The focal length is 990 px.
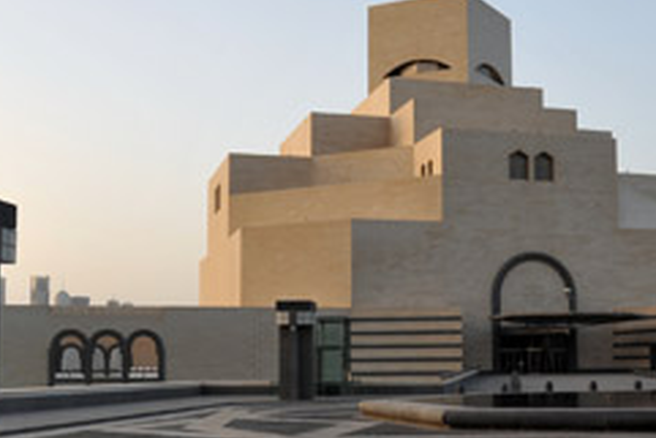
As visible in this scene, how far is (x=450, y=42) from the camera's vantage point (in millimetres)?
68308

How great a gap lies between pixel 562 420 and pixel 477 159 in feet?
126

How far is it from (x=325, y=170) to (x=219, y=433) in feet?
147

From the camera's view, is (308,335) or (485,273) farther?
(485,273)

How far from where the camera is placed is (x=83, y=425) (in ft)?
76.4

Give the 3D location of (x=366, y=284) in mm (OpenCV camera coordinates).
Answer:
(2212, 3714, 55600)

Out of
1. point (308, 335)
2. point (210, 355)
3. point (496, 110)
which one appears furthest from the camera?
point (496, 110)

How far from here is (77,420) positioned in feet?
81.0

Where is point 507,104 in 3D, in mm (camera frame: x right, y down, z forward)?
(11869, -7499, 64441)

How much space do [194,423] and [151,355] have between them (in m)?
34.1

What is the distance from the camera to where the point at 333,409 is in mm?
29413

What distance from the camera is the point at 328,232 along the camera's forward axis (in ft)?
184

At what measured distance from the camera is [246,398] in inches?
1469

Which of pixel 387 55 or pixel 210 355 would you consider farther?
pixel 387 55

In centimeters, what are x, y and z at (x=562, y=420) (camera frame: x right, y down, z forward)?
(488, 420, 1999)

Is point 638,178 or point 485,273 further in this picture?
point 638,178

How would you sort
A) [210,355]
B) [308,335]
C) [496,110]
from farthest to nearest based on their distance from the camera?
[496,110] > [210,355] > [308,335]

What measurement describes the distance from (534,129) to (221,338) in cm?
2595

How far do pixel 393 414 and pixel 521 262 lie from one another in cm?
3490

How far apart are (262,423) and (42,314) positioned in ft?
100

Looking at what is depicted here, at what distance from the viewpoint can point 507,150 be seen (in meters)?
57.8

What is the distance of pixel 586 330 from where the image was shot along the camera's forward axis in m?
57.7

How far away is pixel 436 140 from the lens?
5801 cm
